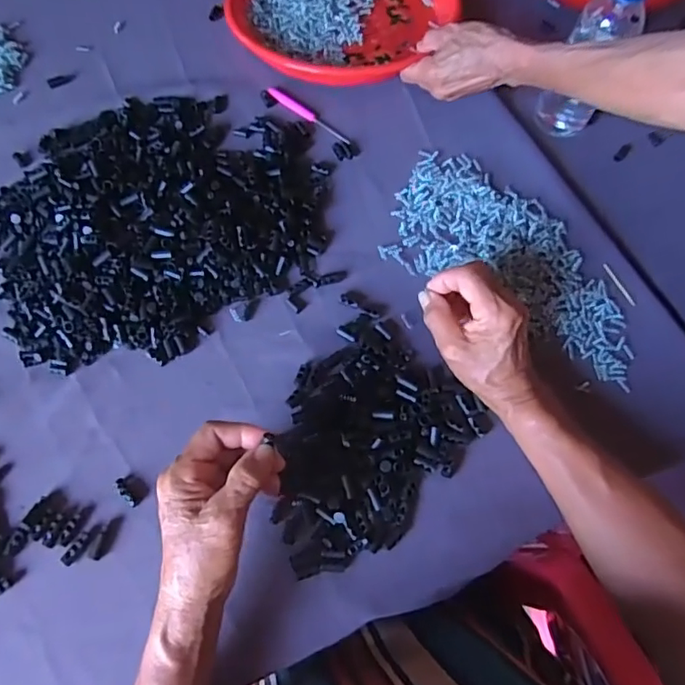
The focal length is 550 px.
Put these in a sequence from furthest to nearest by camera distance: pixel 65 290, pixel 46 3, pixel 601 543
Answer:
pixel 46 3 > pixel 65 290 > pixel 601 543

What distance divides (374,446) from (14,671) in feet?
0.968

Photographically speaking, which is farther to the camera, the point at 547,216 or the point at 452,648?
the point at 547,216

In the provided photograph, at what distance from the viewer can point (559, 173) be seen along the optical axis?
1.918 feet

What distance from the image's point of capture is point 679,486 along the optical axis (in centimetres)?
59.5

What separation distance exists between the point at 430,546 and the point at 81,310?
13.17 inches

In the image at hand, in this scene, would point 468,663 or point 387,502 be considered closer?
point 468,663

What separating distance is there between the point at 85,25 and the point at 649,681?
2.677 ft

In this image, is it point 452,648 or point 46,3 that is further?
point 46,3

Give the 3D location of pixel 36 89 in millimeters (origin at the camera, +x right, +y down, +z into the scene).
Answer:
(-328, -272, 565)

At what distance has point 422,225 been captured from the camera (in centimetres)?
53.5

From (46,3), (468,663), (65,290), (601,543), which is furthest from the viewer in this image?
(46,3)

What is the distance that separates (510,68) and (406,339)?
0.260m

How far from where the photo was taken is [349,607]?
0.412 m

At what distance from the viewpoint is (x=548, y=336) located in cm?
50.2

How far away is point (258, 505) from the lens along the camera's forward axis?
0.427m

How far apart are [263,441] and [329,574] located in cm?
12.3

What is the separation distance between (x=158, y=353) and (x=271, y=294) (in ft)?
0.366

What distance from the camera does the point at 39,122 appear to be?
54.9 centimetres

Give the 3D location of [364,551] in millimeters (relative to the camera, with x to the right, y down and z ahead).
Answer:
(16, 155, 419)

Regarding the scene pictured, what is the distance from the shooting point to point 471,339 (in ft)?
1.413

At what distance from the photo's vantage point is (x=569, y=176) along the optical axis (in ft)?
1.958

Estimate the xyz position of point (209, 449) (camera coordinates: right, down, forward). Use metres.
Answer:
(-0.087, 0.069, 0.357)
